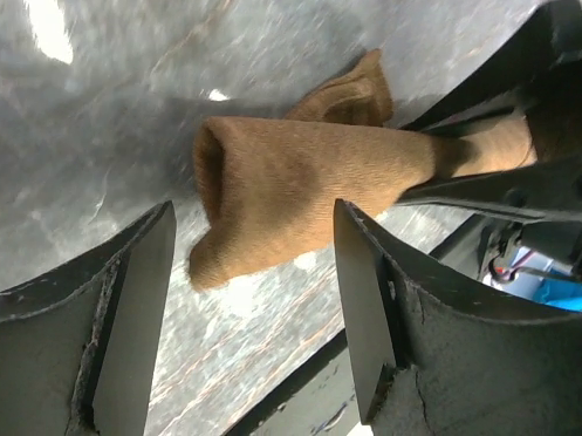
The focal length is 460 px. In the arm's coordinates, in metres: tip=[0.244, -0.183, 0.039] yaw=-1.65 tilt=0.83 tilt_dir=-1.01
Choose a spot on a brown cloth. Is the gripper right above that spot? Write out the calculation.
Brown cloth: at (271, 177)
Going straight down, the gripper lands at: (232, 201)
Error right in the picture ≈ 0.015 m
Error up in the picture ≈ 0.005 m
Picture right, in the arm's axes = (cos(yaw), sin(yaw)) = (cos(-1.65), sin(-1.65)) = (-0.079, -0.997)
Picture up, in the arm's axes = (-sin(yaw), cos(yaw)) = (0.997, -0.079)
Move = error right × picture right + error up × picture up = 0.015 × (-0.079, -0.997) + 0.005 × (0.997, -0.079) = (0.004, -0.015) m
Goal = tip + move = (0.244, -0.183) + (0.004, -0.015) = (0.248, -0.198) m
Distance to move = √(0.004² + (-0.015)²) = 0.016 m
Lined up (within 0.02 m)? 0.016 < 0.02, so yes
